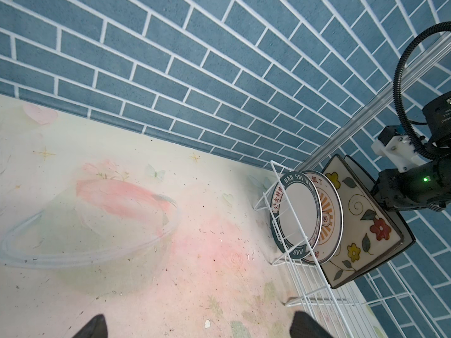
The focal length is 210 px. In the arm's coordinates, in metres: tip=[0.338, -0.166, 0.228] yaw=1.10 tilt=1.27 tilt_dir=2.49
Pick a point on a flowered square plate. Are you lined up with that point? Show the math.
Flowered square plate: at (363, 222)
Spot straight below the gripper: below the picture
Offset right in the picture ≈ 0.389 m
Offset up in the picture ≈ 0.221 m
Picture right, in the arm's axes = (cos(yaw), sin(yaw)) = (cos(1.10), sin(1.10)) = (0.454, 0.891)
Picture up, in the arm's axes = (-sin(yaw), cos(yaw)) = (-0.891, 0.454)
Move = offset right · picture right + offset up · picture up = 0.389 · (0.454, 0.891) + 0.221 · (-0.891, 0.454) = (-0.020, 0.447) m
Target = tip + move = (0.338, -0.166) + (-0.020, 0.447) = (0.318, 0.281) m
Length of the move = √((-0.020)² + 0.447²) = 0.447 m
Lined up (within 0.02 m)? 0.447 ≥ 0.02, so no
